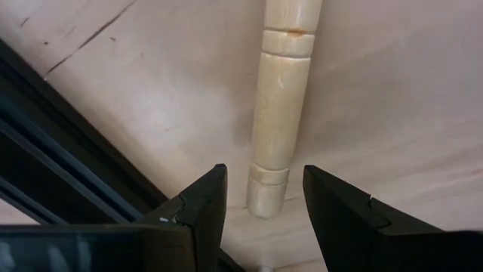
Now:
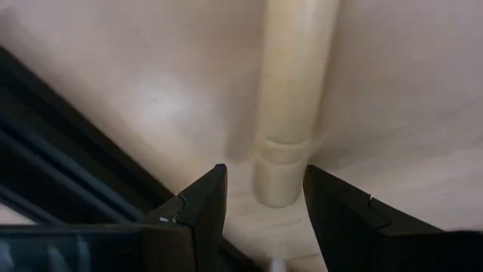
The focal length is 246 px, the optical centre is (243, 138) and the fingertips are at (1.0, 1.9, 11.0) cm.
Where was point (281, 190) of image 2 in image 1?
[269, 205]
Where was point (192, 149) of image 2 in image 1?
[194, 167]
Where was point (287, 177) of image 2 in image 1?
[274, 194]
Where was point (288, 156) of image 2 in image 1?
[277, 177]
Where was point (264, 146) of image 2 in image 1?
[257, 169]
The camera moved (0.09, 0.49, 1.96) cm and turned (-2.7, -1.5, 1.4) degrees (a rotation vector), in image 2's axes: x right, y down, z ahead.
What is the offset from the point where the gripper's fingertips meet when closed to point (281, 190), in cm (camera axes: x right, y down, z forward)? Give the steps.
In image 1: (269, 205)
Lens distortion: small
Corrected for the turn = (269, 205) rotated by (2.7, 1.5, -1.4) degrees = (277, 192)
Disparity in x = 277 − 281 = -4 px, too small to triangulate
Depth ≈ 11.4 cm
Right of the camera = (x − centre x) × depth / focal length = (281 − 243) × 11.4 / 246 = 1.8 cm
Down from the camera = (y − centre y) × depth / focal length = (190 − 138) × 11.4 / 246 = 2.4 cm
From the fingertips = (right, down, depth) − fingertips = (1.8, 2.4, 11.4) − (1.0, 1.9, 11.0) = (0.8, 0.5, 0.4) cm
Would the fingertips close on that exact spot? yes
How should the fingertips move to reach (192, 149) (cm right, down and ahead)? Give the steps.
In image 1: (194, 167)
Lens distortion: small
Corrected for the turn = (194, 167) rotated by (2.7, 1.5, -1.4) degrees = (201, 156)
Disparity in x = 201 − 192 = 9 px, too small to triangulate
Depth ≈ 12.0 cm
Right of the camera = (x − centre x) × depth / focal length = (192 − 243) × 12.0 / 246 = -2.5 cm
Down from the camera = (y − centre y) × depth / focal length = (149 − 138) × 12.0 / 246 = 0.5 cm
From the fingertips = (right, down, depth) − fingertips = (-2.5, 0.5, 12.0) − (1.0, 1.9, 11.0) = (-3.5, -1.4, 1.0) cm
Would the fingertips close on that exact spot? maybe
